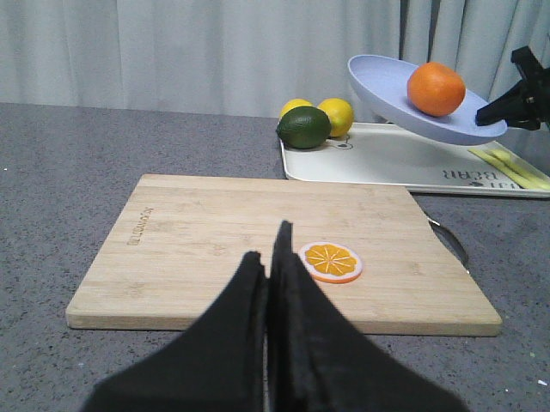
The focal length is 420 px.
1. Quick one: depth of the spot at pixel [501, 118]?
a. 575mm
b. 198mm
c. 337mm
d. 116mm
a
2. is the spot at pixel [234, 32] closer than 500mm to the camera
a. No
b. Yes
a
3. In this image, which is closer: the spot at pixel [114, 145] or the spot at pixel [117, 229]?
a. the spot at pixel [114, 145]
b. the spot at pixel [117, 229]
b
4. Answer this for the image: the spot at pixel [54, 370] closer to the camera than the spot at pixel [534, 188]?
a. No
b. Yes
b
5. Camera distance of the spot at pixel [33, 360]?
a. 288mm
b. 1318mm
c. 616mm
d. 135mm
a
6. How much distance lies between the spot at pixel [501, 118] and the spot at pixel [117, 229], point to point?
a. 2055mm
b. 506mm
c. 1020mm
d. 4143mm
b
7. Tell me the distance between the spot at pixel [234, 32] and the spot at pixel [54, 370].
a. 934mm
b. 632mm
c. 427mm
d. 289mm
b
